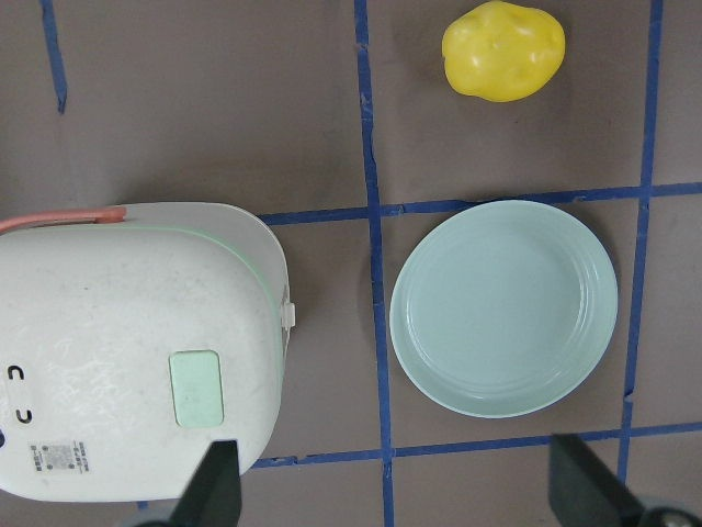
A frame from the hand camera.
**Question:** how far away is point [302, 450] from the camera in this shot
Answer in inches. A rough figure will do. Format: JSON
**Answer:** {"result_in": 20}

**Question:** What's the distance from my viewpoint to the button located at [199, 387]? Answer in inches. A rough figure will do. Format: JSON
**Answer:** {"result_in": 11}

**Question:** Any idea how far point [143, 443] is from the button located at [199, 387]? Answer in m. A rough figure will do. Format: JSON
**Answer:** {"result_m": 0.05}

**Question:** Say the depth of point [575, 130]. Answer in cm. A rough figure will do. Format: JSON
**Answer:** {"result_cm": 43}

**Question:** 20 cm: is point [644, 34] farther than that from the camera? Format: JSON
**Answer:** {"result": true}

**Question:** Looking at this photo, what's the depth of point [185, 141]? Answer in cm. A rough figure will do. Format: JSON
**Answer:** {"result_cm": 42}

